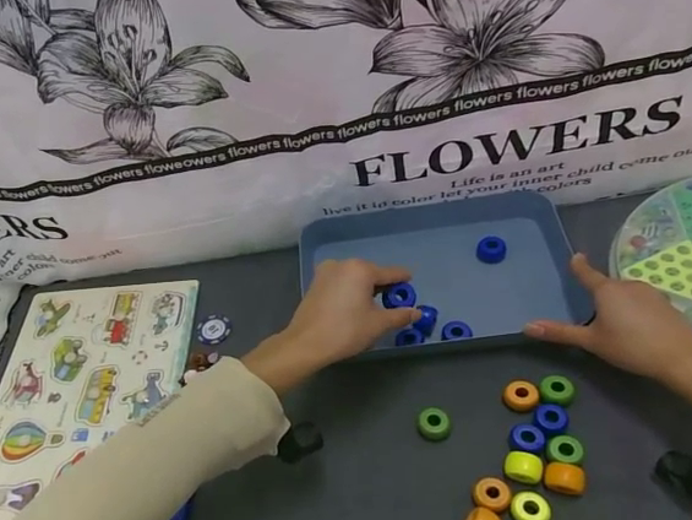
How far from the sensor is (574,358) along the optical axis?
56.6 centimetres

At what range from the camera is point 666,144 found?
2.041 ft

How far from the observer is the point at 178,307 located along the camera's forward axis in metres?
0.67

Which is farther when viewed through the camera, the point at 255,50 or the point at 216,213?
the point at 216,213

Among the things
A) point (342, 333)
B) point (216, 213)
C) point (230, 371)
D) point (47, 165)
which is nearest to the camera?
point (230, 371)

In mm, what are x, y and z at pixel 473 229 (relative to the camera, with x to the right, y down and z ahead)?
(145, -39, 702)

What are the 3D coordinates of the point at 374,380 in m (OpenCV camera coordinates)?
(0.027, 0.131, 0.590)

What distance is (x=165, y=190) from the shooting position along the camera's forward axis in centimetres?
59.3

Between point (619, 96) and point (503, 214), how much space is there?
0.17 meters

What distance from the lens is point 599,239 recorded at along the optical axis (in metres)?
0.66

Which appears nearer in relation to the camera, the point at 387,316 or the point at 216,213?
the point at 387,316

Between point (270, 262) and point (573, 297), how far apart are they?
33.3cm

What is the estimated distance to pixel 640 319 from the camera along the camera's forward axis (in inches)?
19.41

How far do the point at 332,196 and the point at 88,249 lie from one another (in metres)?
0.29

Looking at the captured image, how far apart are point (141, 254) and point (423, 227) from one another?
1.091 feet

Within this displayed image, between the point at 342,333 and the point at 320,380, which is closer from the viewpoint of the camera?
the point at 342,333

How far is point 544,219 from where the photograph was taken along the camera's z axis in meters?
0.67

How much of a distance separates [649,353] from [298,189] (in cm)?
34.9

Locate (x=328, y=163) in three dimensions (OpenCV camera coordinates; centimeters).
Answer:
(-1.8, -10.6, 59.3)

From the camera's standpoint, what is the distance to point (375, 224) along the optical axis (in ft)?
2.30

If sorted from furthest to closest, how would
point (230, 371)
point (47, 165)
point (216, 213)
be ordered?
point (216, 213) → point (47, 165) → point (230, 371)

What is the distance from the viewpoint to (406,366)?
59.3 cm

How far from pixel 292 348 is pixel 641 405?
0.999 feet
